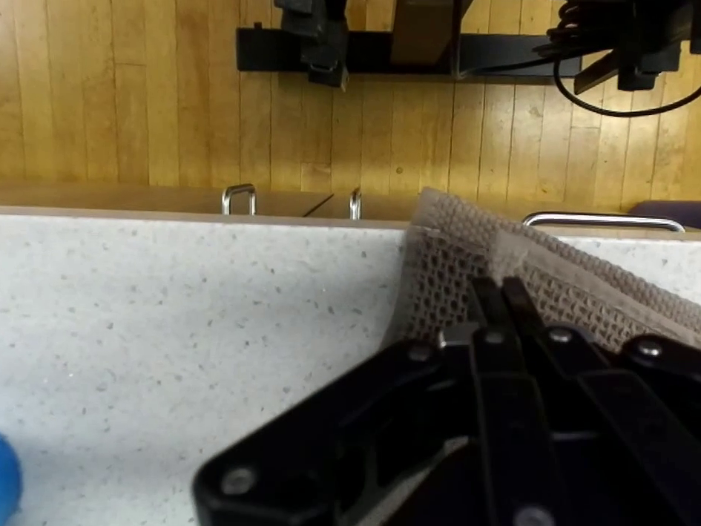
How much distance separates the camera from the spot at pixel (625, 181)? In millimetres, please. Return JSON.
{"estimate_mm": 1030}

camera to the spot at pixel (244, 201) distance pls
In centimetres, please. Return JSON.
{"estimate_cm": 52.5}

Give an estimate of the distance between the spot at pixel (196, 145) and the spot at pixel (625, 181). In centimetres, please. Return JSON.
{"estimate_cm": 84.9}

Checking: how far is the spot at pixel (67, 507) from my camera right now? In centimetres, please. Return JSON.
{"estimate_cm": 24.4}

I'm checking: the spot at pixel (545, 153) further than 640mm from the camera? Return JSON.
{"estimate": true}

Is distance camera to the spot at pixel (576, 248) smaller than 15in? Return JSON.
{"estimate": true}

